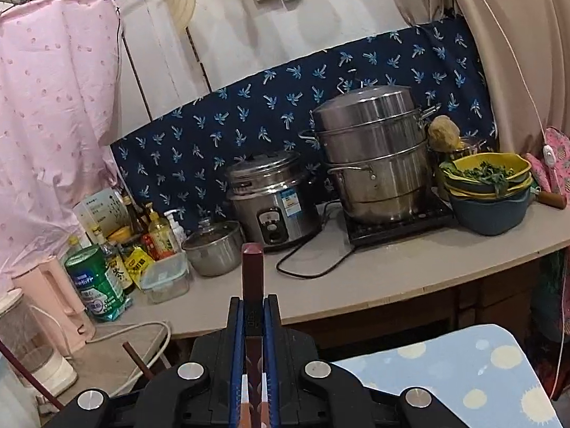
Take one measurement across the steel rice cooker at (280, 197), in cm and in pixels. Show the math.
Actual size ≈ 22.5 cm
Edge pixels: (235, 213), (309, 188)
Apparent size = sqrt((309 - 235)^2 + (213 - 188)^2) = 78 px
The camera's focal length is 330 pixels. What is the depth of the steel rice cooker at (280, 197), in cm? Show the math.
Distance from the camera = focal length * actual size / apparent size = 330 * 22.5 / 78 = 95.2 cm
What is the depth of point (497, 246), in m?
0.565
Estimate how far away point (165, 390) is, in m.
0.066
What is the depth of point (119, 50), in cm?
116.6
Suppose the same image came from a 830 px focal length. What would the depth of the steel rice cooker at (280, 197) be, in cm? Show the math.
Distance from the camera = focal length * actual size / apparent size = 830 * 22.5 / 78 = 239.4 cm
